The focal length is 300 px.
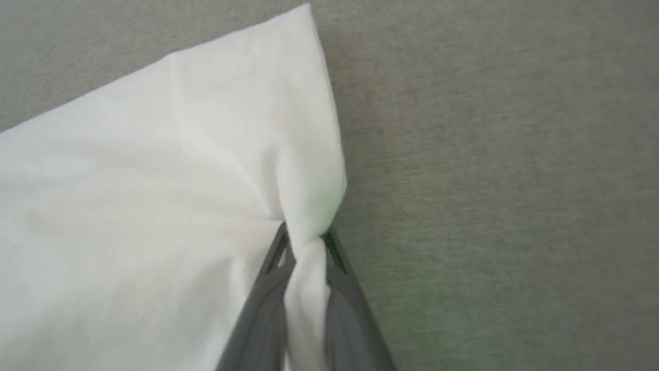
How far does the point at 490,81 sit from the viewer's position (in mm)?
133

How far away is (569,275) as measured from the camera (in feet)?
0.360

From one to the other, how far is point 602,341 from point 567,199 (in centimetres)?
5.1

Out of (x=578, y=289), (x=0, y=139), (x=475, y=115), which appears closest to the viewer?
(x=578, y=289)

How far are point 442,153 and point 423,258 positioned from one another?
0.043m

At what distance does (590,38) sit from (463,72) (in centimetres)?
6.2

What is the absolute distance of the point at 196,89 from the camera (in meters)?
0.137

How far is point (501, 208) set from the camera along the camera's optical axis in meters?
0.117

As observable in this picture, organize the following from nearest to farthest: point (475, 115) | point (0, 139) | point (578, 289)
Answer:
point (578, 289)
point (475, 115)
point (0, 139)

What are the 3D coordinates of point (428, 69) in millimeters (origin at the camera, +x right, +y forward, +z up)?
(44, 138, 53)

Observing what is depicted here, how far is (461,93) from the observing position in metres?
0.132

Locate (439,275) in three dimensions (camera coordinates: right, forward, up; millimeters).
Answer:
(41, 113, -34)

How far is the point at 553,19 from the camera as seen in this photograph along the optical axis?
0.143 metres

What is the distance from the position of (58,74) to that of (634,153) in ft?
0.976

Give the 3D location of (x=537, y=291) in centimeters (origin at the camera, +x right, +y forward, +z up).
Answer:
(7.5, 10.9, -3.8)

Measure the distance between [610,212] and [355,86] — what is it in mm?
111

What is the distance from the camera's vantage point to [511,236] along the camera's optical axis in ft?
0.375

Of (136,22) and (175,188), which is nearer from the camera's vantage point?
(175,188)

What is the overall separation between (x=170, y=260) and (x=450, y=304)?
0.110 m

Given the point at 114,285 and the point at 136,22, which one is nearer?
the point at 114,285

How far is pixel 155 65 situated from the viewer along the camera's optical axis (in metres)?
0.150

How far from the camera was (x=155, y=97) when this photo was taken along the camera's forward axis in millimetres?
141

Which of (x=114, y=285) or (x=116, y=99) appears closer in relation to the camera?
(x=114, y=285)
